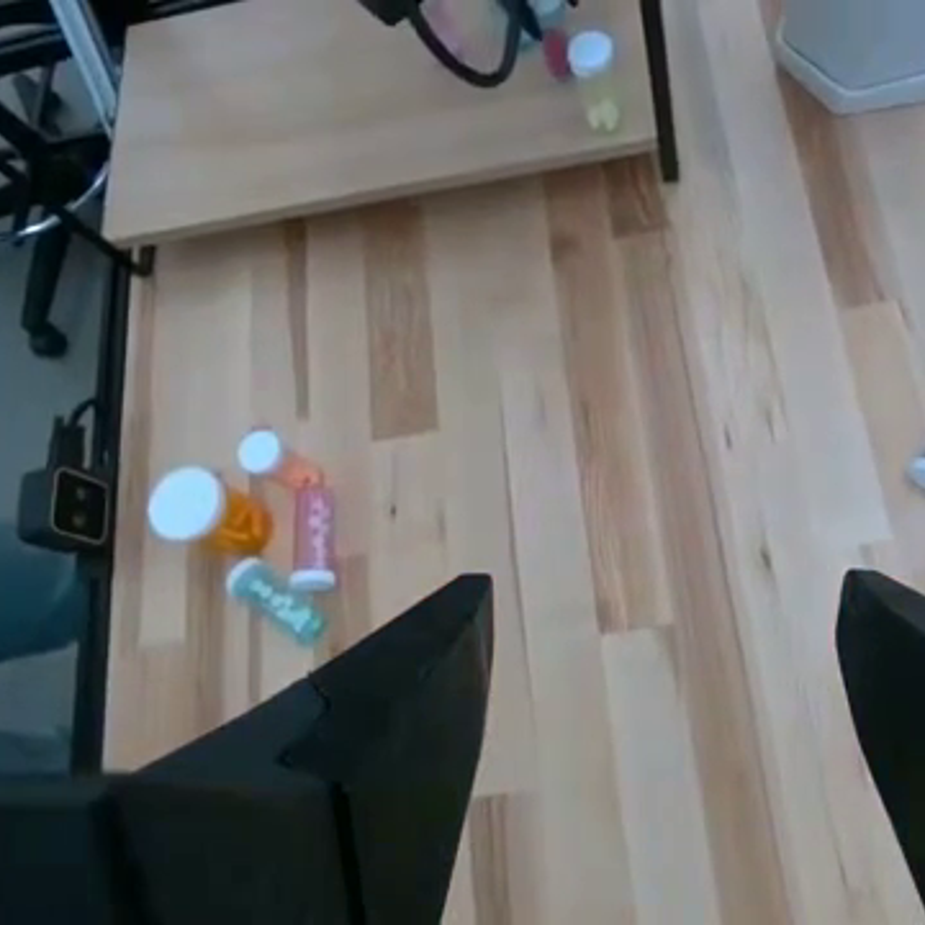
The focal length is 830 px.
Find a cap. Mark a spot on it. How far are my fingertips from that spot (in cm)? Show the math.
Where the fingertips would meet: at (668, 608), depth ≈ 10.9 cm
Cap: at (188, 492), depth ≈ 48.0 cm
Forward = object depth - fingertip depth = 48.0 - 10.9 = 37.1 cm
Right of the fingertips ≈ -24.3 cm
Down from the fingertips ≈ -0.4 cm
Distance = √(forward² + right² + down²) = √(37.1² + (-24.3)² + (-0.4)²) = 44.4 cm
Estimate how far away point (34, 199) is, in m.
1.614
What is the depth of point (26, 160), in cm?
158.8
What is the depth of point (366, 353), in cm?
56.7
